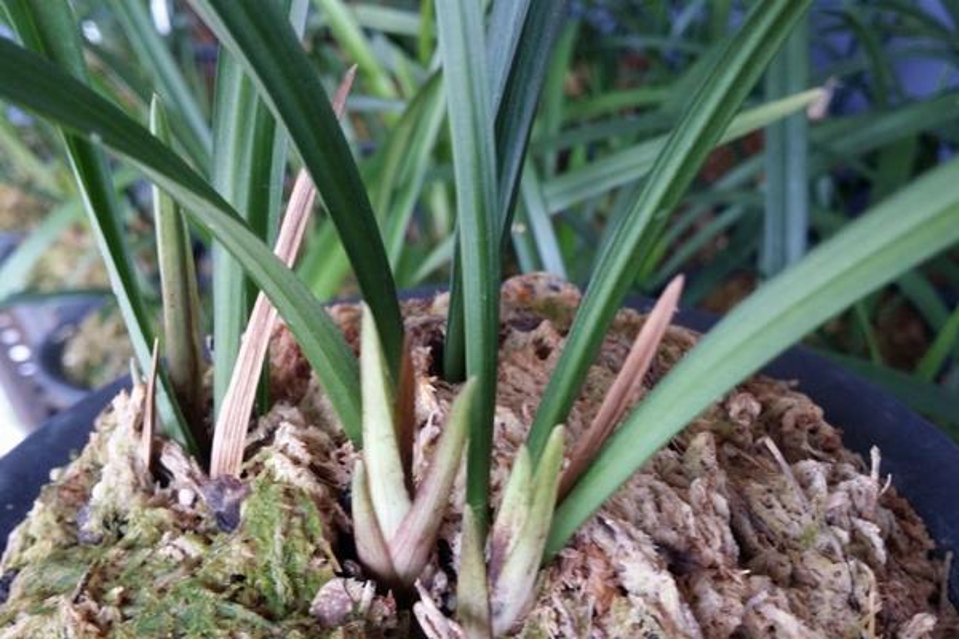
**Question:** I'm trying to tell which is farther from the camera, the green leaf at 179,299 or the blurred leaf at 652,150.
**Answer:** blurred leaf

**Question:** Compute the real length of the dried brown leaf sheath at 264,323. I need it in centimetres. Roughly is fine.
**Answer:** 8

**Question:** If you measured the green leaf at 179,299 with a tape, what would you get along its longest side, in centimetres? Roughly is fine.
**Answer:** 7

**Question:** How much distance separates the camera from the dried brown leaf sheath at 264,323, in centimetres? Roughly is fine.
**Answer:** 27

